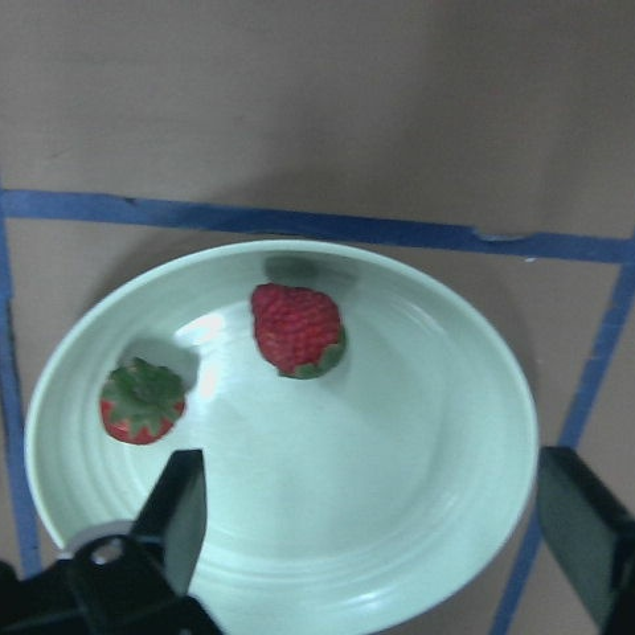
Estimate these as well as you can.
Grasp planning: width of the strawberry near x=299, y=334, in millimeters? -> 31
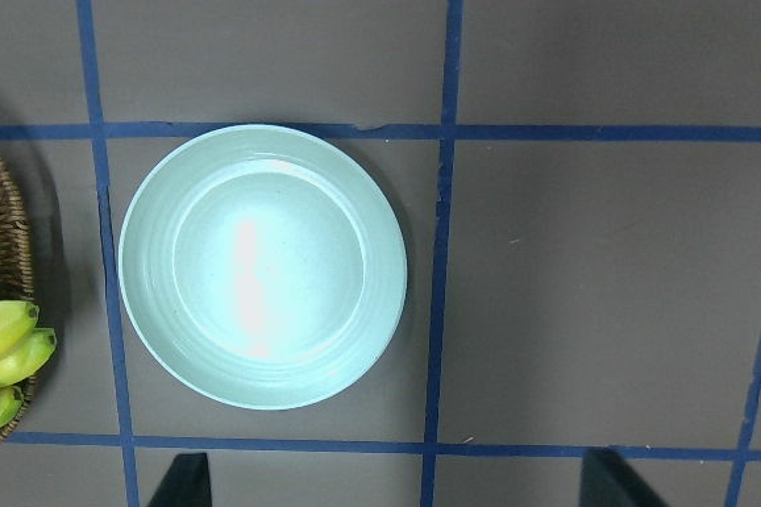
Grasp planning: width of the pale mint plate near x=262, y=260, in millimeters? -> 196
